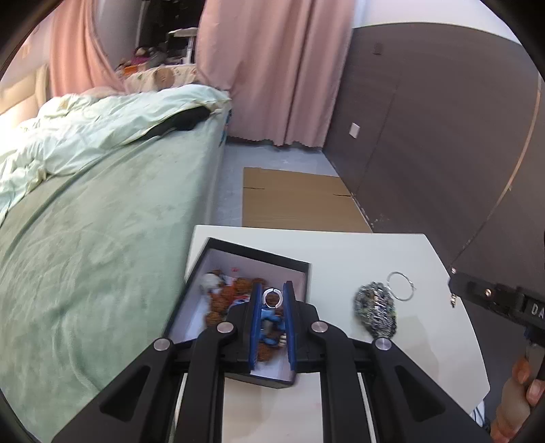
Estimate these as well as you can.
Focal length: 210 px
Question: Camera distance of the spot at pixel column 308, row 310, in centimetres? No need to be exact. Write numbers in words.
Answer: nine centimetres

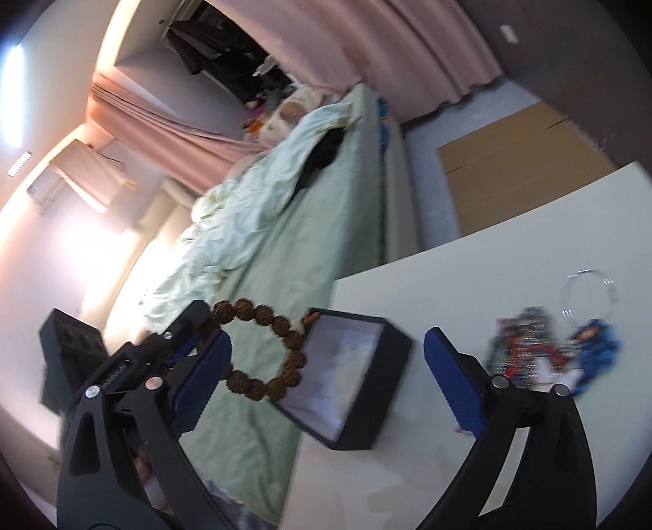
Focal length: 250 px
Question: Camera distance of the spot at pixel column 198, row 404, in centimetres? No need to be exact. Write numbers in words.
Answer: seven centimetres

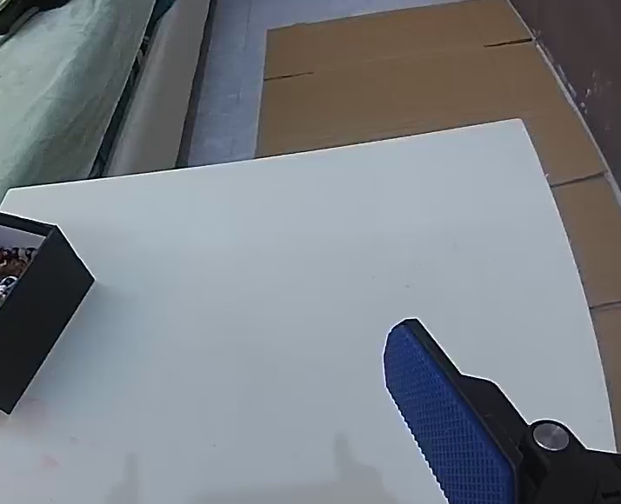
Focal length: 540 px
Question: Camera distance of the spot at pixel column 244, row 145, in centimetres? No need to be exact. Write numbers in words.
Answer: one hundred thirteen centimetres

